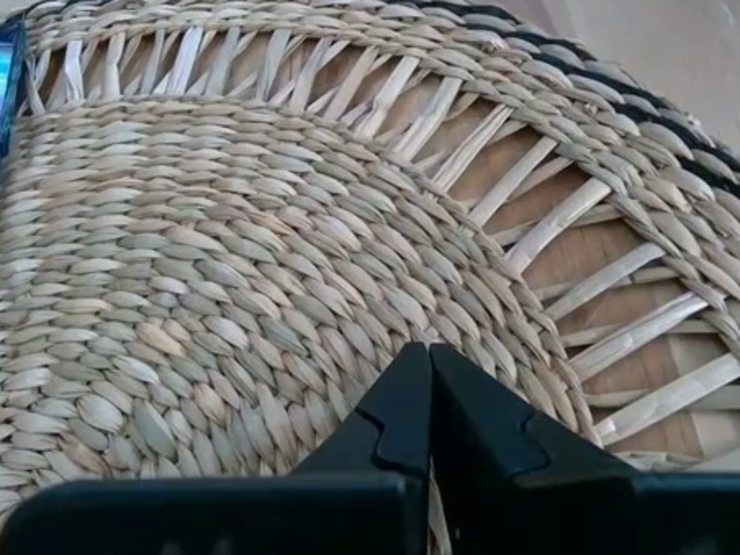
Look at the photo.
Prompt: For this image, determine the depth of point 131,326.
Response: 0.126 metres

Prompt: Checking: how far is point 329,338 from my camera right now?
Response: 0.119 metres

Prompt: How much distance lies between point 618,318 and point 500,341, point to point?
Response: 0.026 metres

Prompt: Work out how far point 500,341 is from the camera's viewpoint.
Response: 0.115 metres

Prompt: If I'm looking through this camera, how far away is point 316,102?
Response: 0.154 metres

Prompt: Need to know the nearer one: point 234,198 or point 618,318.
Response: Point 618,318

Prompt: distance camera point 90,387
Response: 0.120 metres

